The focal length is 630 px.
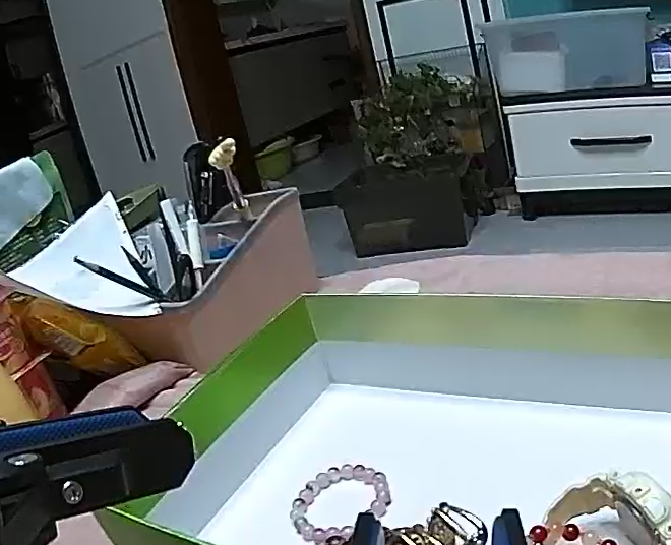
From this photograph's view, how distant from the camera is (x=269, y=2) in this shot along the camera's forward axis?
13.412 feet

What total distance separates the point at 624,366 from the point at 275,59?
3.356m

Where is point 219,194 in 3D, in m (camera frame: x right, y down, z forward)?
(-0.117, -0.079, 0.616)

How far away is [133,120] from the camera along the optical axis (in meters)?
2.867

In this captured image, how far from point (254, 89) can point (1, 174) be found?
274.3 cm

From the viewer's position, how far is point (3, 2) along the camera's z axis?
11.568 feet

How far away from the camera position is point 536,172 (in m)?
1.795

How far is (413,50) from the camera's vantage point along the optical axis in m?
2.108

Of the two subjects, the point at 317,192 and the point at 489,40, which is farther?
the point at 317,192

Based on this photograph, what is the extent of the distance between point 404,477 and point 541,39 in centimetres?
160.6

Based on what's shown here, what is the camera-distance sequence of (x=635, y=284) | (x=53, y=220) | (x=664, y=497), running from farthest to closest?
(x=53, y=220)
(x=635, y=284)
(x=664, y=497)

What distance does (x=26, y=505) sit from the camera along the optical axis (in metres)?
0.109

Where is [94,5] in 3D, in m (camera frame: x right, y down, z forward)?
(-1.192, -1.304, 2.674)

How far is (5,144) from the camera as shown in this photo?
362.0cm

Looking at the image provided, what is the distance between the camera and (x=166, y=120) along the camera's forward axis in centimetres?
278.3

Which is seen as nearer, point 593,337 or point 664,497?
point 664,497

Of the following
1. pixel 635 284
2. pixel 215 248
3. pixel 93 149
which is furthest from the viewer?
pixel 93 149

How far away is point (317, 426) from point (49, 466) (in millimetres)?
280

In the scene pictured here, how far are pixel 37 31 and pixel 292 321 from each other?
440.3 cm

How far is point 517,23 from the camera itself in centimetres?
164.8

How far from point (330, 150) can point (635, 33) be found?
2.426 meters

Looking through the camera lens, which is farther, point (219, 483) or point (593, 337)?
point (219, 483)

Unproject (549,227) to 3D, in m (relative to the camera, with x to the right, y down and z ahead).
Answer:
(0.630, -0.146, 1.790)
